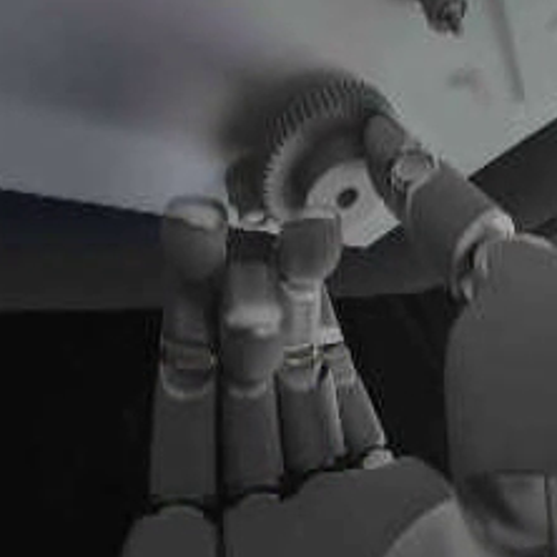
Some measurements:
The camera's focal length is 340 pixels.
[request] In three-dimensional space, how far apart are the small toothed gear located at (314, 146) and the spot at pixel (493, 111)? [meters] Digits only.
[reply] 0.112
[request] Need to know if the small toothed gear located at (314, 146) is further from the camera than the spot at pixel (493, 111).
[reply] Nope
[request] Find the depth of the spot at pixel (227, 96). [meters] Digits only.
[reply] 0.116
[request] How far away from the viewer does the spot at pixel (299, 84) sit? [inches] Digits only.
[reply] 4.7
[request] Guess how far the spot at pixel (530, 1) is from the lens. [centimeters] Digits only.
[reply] 8.3
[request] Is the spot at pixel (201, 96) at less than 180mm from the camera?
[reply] Yep
